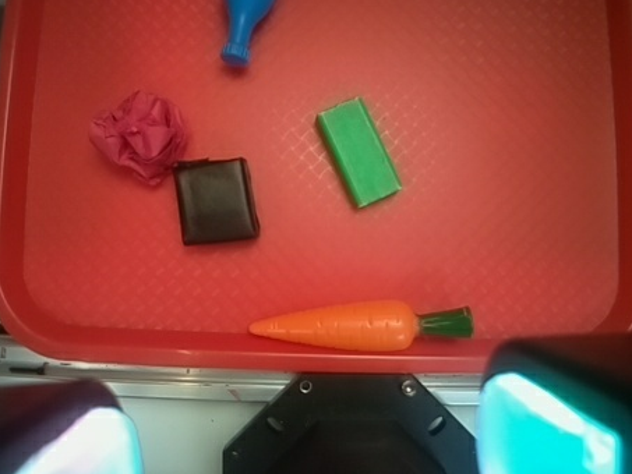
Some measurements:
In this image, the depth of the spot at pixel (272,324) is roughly 10 inches.
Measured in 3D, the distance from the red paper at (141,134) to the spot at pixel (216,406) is 6 inches.
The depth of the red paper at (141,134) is 9 inches.
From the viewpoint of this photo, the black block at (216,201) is 10 inches away.
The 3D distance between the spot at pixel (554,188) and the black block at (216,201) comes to 8 inches.
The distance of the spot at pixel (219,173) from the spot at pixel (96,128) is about 3 inches.
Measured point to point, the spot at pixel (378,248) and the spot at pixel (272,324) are 3 inches apart.
